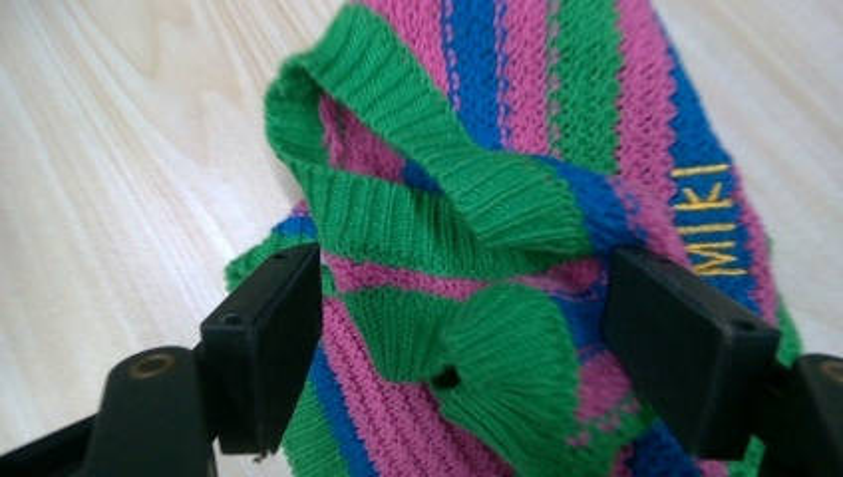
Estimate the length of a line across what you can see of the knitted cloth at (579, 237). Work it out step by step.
Real size ≈ 12.6 cm
Edge pixels: (269, 237), (764, 237)
Size in the image = 764 - 269 = 495 px
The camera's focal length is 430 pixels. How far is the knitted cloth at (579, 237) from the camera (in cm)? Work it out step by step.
Distance from the camera = focal length · real size / size in the image = 430 · 12.6 / 495 = 10.9 cm
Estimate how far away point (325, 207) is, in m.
0.102
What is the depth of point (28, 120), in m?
0.162
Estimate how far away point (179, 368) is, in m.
0.061
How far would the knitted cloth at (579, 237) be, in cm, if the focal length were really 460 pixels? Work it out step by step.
Distance from the camera = focal length · real size / size in the image = 460 · 12.6 / 495 = 11.7 cm
